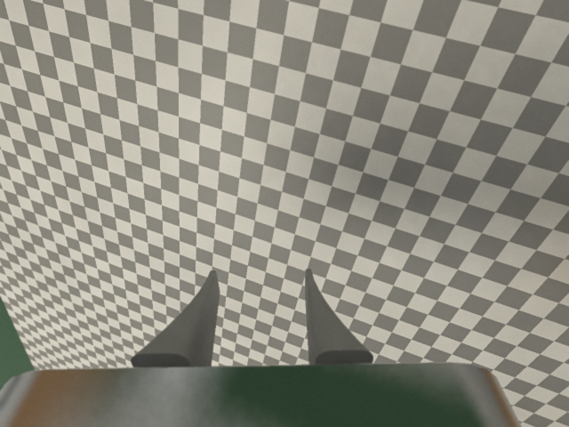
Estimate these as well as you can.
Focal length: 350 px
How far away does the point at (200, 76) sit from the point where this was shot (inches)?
6.6 in.

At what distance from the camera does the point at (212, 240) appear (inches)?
8.9 in.

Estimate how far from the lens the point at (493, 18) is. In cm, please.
12.4 cm.

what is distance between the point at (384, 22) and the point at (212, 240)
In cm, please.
15.6 cm.

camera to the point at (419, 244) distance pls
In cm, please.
18.1 cm.

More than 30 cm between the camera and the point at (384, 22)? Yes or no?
No.

